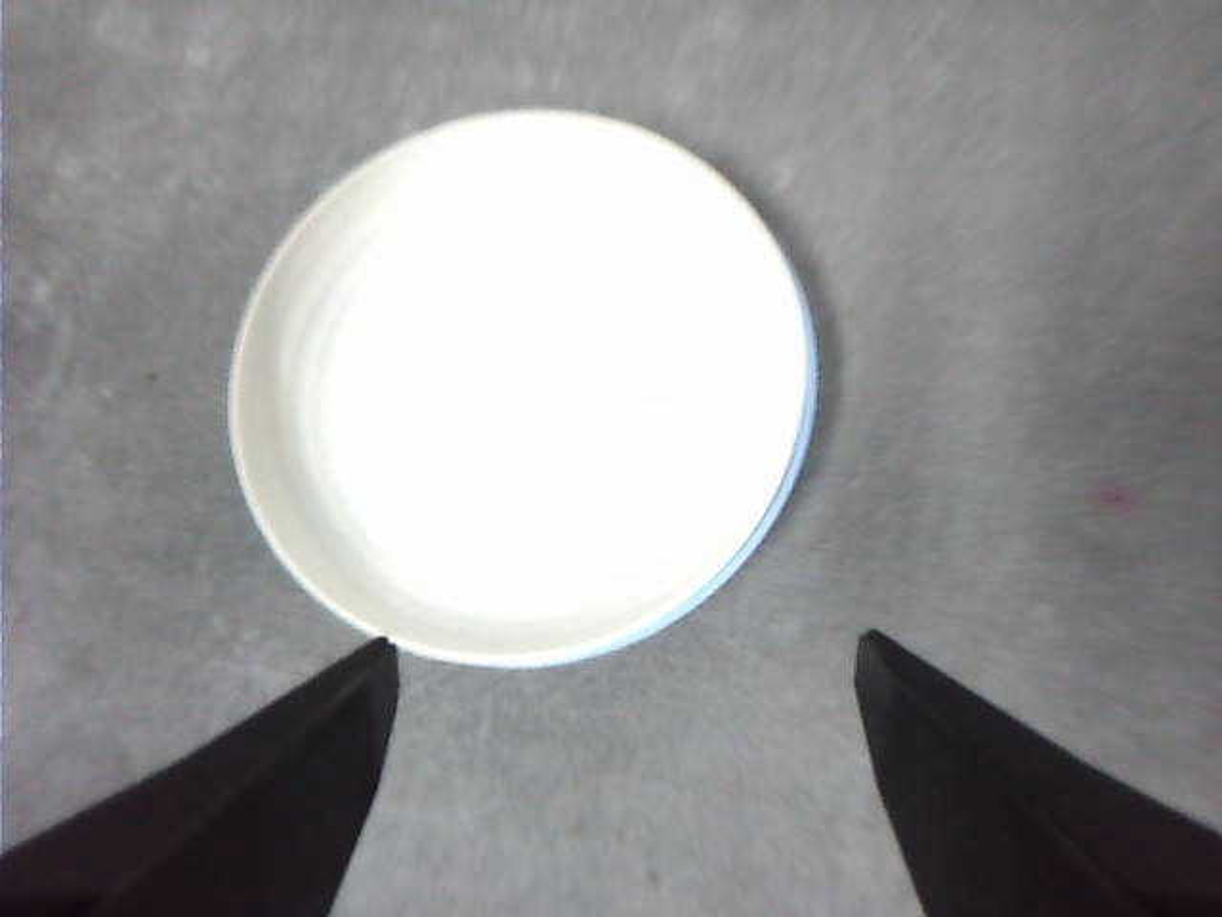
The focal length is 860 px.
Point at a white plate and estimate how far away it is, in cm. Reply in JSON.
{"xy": [518, 383], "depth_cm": 33.2}
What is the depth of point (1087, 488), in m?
0.288
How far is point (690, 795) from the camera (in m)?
0.284
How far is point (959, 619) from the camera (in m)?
0.283
